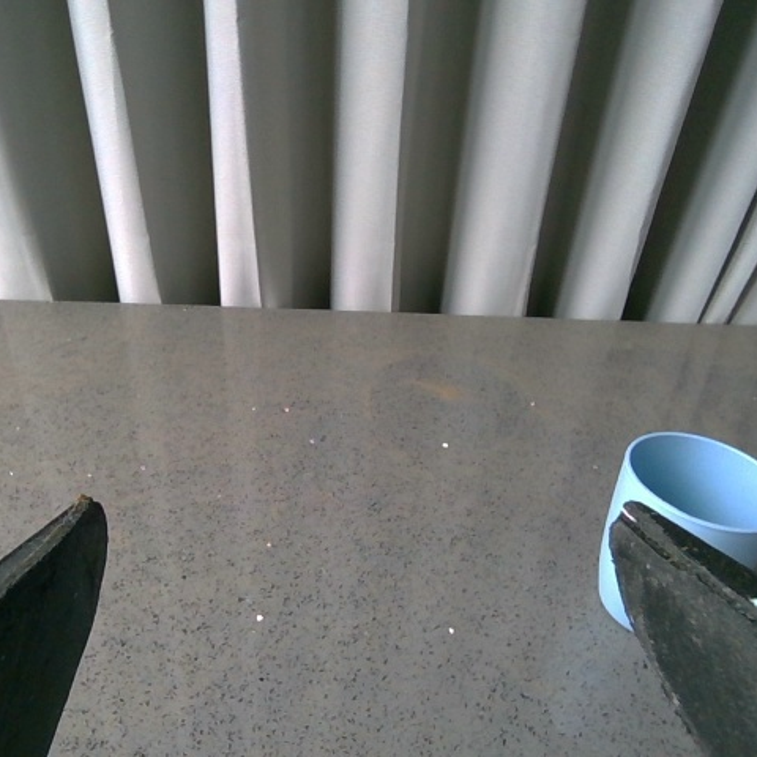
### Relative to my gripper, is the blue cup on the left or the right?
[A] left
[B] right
B

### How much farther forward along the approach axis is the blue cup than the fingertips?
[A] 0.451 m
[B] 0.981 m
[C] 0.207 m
C

